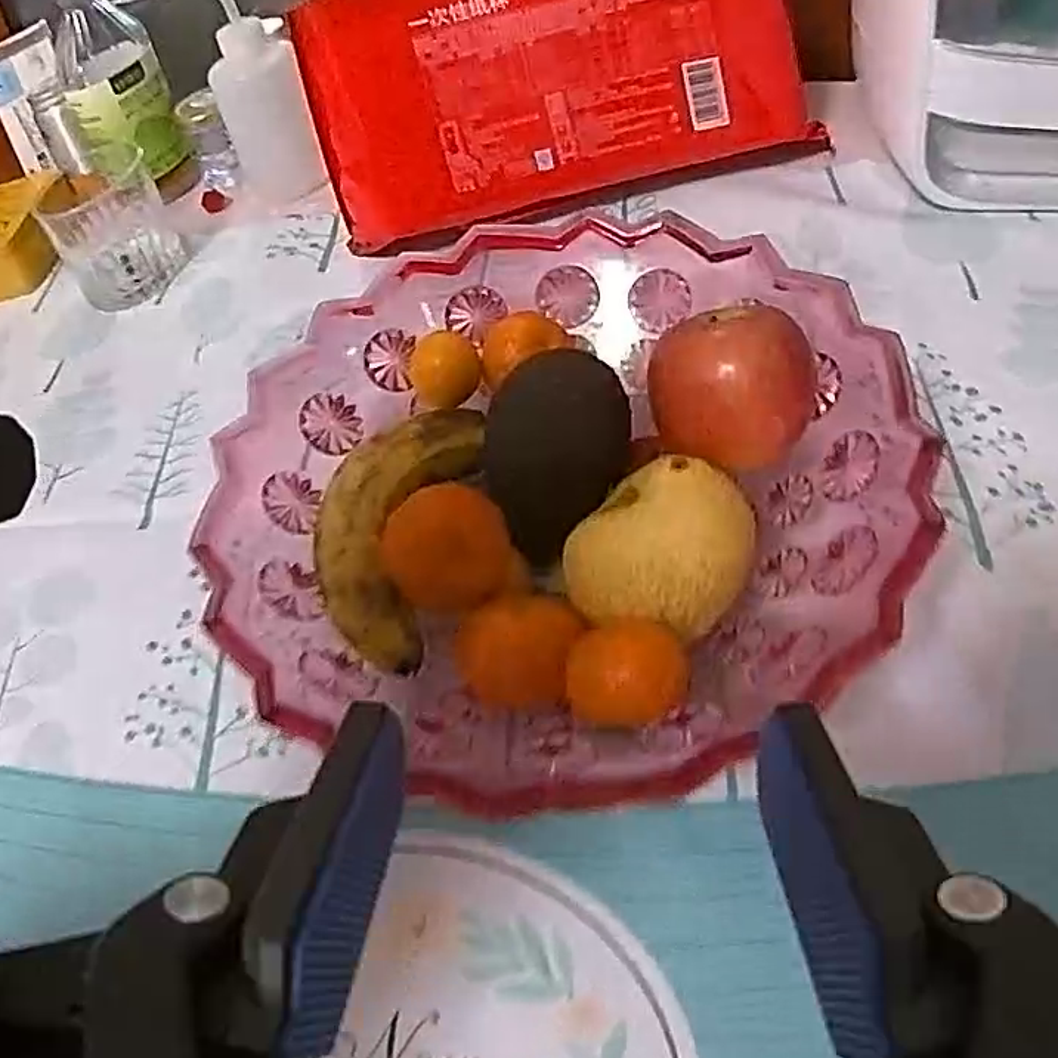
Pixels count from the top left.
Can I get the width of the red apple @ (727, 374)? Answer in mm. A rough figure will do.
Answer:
63 millimetres
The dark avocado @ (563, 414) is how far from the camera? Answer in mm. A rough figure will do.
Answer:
340 millimetres
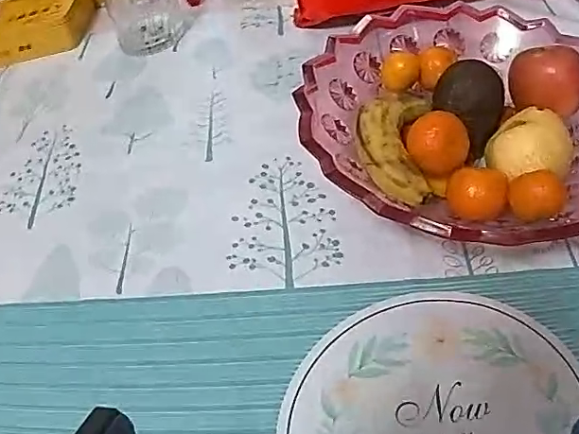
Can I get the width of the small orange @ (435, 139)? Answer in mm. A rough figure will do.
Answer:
44 millimetres
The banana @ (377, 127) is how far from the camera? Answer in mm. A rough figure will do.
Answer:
412 millimetres
